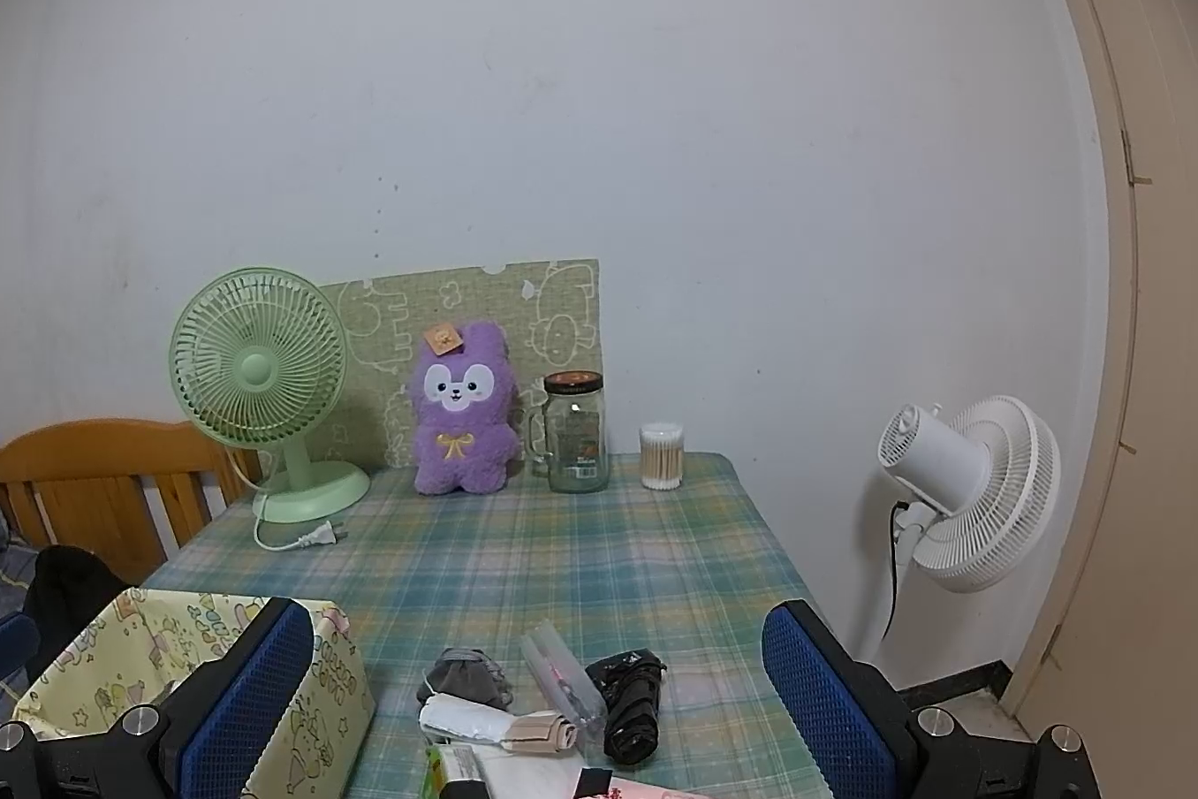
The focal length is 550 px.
Prompt: To have a horizontal scan of the image reach the purple plush before the white floor fan, should it begin at the right or left edge?
Response: left

Prompt: Suppose the white floor fan slid a tiny bit right within the picture. Would its on-screen distance from the purple plush grow?
Response: yes

